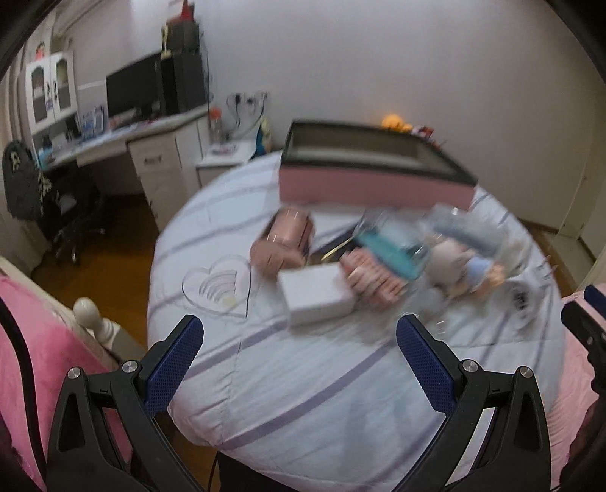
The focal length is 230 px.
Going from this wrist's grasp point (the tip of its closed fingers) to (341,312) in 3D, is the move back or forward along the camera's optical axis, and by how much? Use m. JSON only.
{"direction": "forward", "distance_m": 0.026}

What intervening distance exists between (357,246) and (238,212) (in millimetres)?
140

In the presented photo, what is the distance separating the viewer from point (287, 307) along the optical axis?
0.500ft

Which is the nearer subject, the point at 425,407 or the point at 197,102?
the point at 425,407

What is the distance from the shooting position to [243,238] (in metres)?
0.222

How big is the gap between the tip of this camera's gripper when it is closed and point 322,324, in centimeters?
3.4

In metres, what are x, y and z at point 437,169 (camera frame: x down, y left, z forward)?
(-0.142, -0.248, 0.343)

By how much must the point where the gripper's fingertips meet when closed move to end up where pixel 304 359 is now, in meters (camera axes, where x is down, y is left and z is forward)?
(0.034, -0.005, 0.004)

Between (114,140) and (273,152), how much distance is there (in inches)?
36.33

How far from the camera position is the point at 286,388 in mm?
120

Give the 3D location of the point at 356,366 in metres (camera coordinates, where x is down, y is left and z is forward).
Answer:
(0.073, -0.037, 0.130)

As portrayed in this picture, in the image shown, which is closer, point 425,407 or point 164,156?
point 425,407

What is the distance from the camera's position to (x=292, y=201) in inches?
10.91

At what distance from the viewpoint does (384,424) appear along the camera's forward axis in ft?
0.324

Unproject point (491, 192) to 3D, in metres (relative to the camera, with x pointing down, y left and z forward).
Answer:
(-0.472, -1.625, 1.401)

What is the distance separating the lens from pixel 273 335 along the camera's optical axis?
14.8 cm

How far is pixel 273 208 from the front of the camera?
0.865 ft

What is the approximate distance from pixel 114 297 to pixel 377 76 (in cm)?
192.4

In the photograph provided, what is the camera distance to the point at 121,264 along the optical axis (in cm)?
112.9

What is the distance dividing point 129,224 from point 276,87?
1415 millimetres

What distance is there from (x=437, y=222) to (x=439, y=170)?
0.193 m

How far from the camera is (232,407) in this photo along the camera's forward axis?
0.110 meters

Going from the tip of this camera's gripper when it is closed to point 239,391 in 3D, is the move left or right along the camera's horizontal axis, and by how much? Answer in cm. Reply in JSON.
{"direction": "left", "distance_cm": 3.5}

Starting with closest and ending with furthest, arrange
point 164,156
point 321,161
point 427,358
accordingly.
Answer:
point 427,358 → point 321,161 → point 164,156

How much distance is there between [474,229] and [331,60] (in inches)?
51.83

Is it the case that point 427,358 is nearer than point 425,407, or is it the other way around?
point 427,358

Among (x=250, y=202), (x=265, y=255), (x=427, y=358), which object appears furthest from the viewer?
(x=250, y=202)
